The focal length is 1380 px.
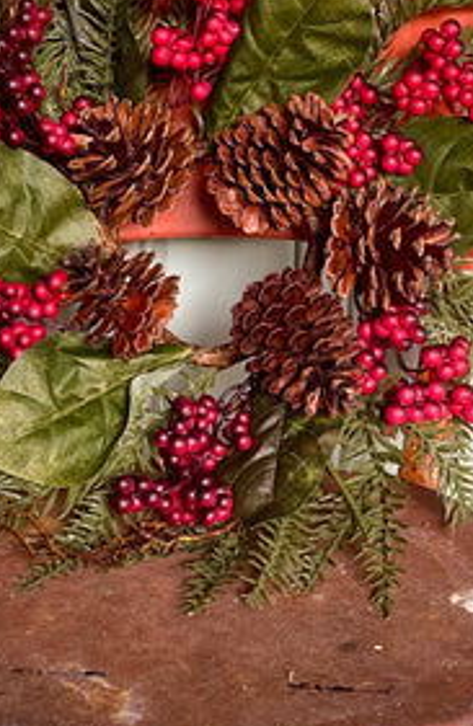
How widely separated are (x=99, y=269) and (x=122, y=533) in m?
0.15

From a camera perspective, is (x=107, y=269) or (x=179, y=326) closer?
(x=107, y=269)

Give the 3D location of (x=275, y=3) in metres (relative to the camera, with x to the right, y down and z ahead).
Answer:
(0.02, -0.20, 0.75)

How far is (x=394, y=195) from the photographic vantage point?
29.8 inches

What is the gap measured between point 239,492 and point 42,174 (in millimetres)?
206

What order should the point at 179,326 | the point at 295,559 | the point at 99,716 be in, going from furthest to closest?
the point at 179,326, the point at 295,559, the point at 99,716

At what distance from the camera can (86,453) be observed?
75 cm

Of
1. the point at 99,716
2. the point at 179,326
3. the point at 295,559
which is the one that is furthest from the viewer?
the point at 179,326

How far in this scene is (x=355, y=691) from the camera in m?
0.64

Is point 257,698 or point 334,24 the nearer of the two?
point 257,698

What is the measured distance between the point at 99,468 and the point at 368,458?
19 centimetres

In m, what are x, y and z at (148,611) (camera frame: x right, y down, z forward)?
(-0.05, 0.13, 0.71)

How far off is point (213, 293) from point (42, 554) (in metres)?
0.33

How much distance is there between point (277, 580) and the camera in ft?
2.38

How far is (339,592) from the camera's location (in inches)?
28.9

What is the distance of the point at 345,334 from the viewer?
754 mm

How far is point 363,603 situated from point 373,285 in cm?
17

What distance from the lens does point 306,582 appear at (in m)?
0.73

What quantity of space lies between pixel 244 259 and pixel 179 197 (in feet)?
0.61

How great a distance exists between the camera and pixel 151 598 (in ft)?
2.38

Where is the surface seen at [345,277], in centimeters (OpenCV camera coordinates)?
(6, -5, 78)

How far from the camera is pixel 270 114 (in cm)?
77
